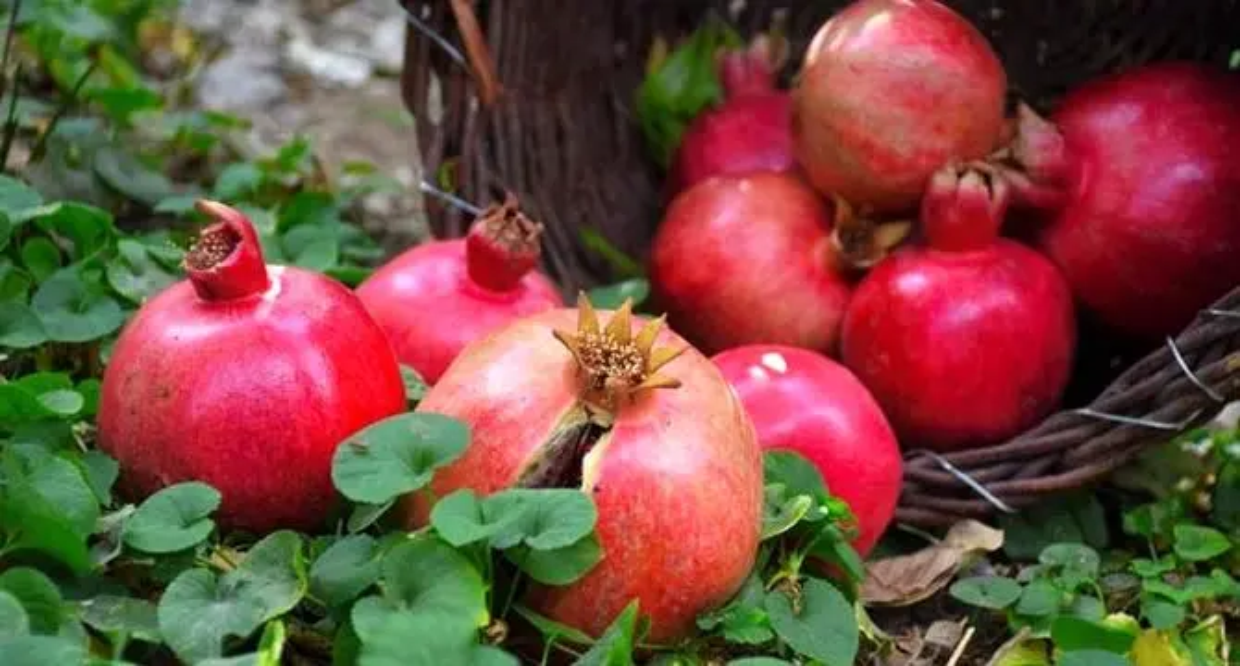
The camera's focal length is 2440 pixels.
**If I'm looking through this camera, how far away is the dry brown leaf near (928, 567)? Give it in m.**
Around 0.751 metres.

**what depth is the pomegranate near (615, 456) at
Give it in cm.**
The camera is 62.7 centimetres from the pomegranate near (615, 456).

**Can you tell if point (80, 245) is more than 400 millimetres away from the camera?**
yep

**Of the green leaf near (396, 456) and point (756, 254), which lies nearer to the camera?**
The green leaf near (396, 456) sits closer.

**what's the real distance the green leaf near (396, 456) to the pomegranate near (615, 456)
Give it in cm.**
About 5.7 centimetres, straight-line.

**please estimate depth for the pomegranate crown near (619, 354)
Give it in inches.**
Approximately 24.9 inches.

